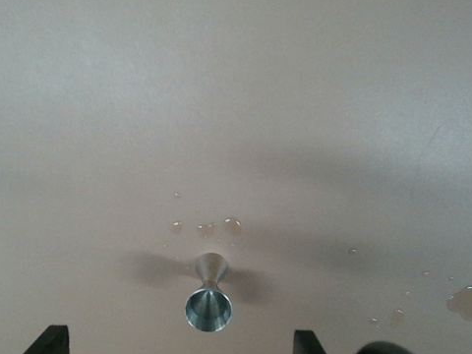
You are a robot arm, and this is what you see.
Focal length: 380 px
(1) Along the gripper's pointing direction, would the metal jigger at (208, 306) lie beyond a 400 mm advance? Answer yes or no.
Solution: no
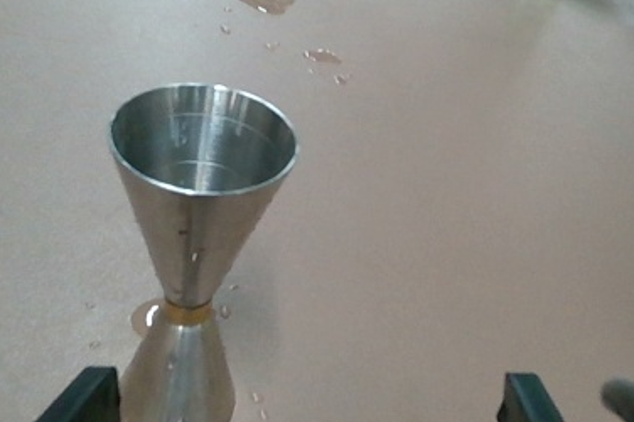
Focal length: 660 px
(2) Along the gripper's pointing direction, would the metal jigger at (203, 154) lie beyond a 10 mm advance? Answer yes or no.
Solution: yes
